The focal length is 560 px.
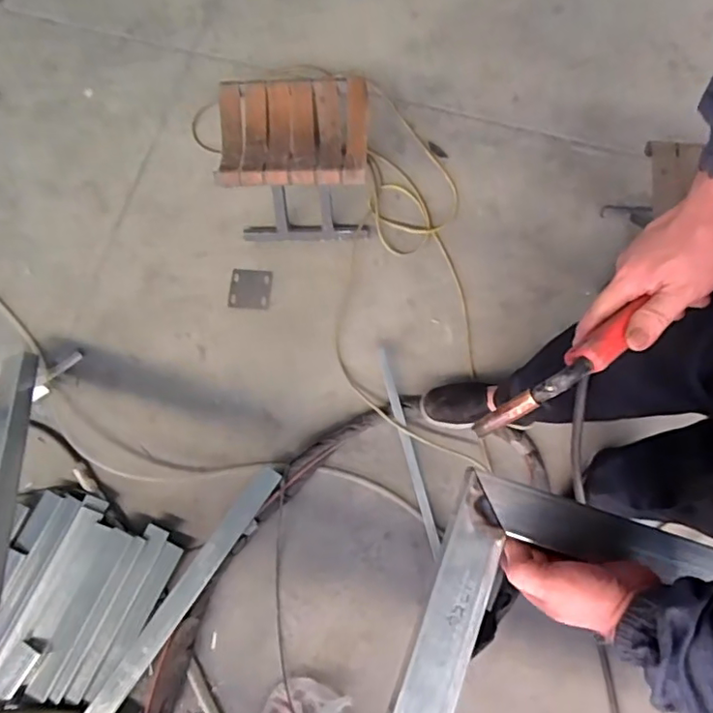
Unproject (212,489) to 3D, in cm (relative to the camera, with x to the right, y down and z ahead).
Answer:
(-33.9, 31.3, 133.5)

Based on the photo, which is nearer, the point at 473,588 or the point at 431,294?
the point at 473,588

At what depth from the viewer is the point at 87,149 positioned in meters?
1.628

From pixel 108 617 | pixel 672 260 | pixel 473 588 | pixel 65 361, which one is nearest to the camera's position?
pixel 672 260

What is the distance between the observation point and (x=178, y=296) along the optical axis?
1470mm

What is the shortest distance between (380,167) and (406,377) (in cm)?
59.2

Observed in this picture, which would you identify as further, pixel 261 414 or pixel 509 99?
pixel 509 99

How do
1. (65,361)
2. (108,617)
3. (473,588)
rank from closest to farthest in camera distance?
(473,588) → (108,617) → (65,361)

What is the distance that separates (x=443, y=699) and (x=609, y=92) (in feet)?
5.312

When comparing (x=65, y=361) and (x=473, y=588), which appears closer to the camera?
(x=473, y=588)

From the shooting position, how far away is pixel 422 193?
1.491 metres

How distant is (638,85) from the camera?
1.559 meters

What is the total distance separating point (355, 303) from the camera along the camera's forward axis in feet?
4.723

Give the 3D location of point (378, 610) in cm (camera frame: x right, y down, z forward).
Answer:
(5.0, 56.8, 124.4)

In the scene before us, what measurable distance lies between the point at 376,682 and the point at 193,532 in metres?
0.524

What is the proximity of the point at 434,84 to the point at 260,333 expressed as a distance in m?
0.868

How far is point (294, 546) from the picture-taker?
1.274 m

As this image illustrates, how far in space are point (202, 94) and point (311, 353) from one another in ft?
2.970

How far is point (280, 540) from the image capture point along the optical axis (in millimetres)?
1276

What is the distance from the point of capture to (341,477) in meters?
1.292

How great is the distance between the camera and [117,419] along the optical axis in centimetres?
138.2

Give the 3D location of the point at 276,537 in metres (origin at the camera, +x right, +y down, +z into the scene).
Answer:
(-0.181, 0.411, 1.276)

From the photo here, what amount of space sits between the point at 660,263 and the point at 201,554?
112.8 centimetres
